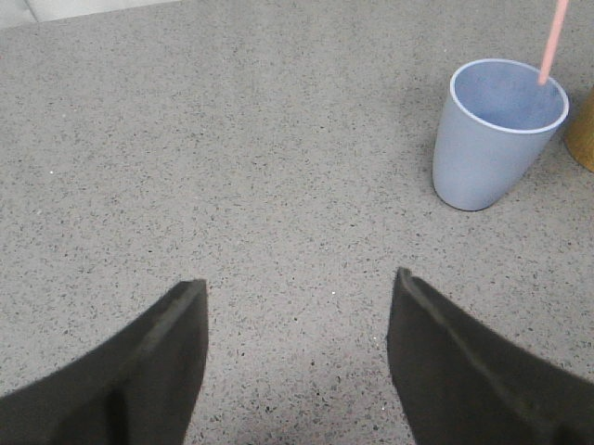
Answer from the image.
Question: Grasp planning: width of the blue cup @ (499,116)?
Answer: about 7.4 centimetres

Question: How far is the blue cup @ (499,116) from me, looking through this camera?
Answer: about 36.9 centimetres

